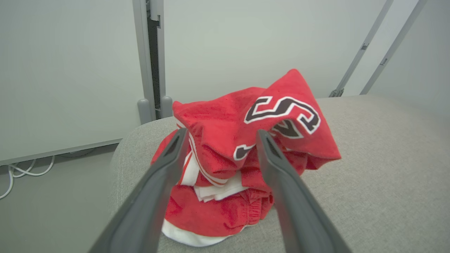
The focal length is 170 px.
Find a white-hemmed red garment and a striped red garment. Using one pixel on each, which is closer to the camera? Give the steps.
White-hemmed red garment: at (211, 217), depth ≈ 16.7 cm
Striped red garment: at (281, 116), depth ≈ 12.2 cm
Depths: 12.2 < 16.7
Closer to the camera: striped red garment
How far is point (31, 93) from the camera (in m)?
0.435
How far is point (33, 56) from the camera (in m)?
0.392
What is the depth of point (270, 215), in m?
0.209
